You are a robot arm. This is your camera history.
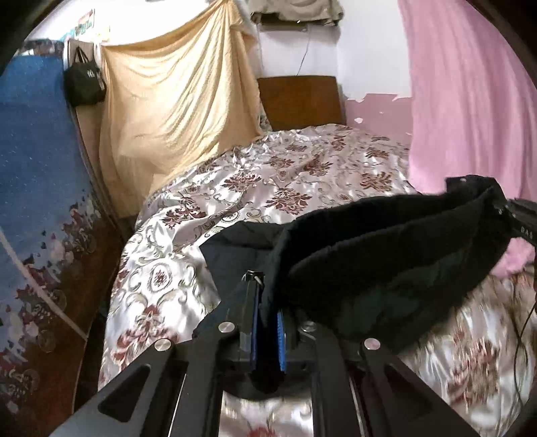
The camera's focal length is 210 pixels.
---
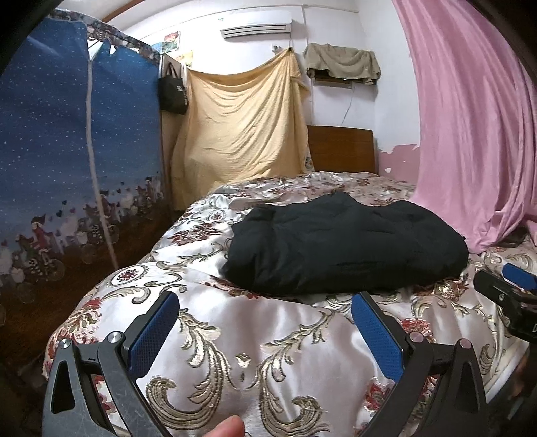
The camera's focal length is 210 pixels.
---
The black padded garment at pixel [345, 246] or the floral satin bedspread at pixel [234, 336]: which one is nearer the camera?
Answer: The floral satin bedspread.
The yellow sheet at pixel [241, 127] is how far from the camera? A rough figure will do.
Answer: 159 cm.
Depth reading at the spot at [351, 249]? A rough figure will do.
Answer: 31 cm.
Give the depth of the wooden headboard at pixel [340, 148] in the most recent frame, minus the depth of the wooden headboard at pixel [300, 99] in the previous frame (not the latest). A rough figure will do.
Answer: 41 cm.
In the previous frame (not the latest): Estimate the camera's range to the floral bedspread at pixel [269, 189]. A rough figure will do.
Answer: 75 cm.
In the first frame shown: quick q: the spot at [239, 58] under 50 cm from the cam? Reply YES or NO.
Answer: NO.
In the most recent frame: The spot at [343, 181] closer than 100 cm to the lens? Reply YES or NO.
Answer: NO.
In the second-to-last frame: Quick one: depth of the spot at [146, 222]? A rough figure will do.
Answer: 58 cm.
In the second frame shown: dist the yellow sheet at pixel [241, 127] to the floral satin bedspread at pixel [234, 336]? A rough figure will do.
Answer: 174 cm.
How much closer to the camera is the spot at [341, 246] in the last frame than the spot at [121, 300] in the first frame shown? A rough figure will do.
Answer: 7 cm.
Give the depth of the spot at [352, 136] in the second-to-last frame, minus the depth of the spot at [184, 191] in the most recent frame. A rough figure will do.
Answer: -40 cm.
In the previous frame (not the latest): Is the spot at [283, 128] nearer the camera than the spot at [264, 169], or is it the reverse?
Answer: The spot at [264, 169].
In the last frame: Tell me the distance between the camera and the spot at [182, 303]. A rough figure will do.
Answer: 20 cm.
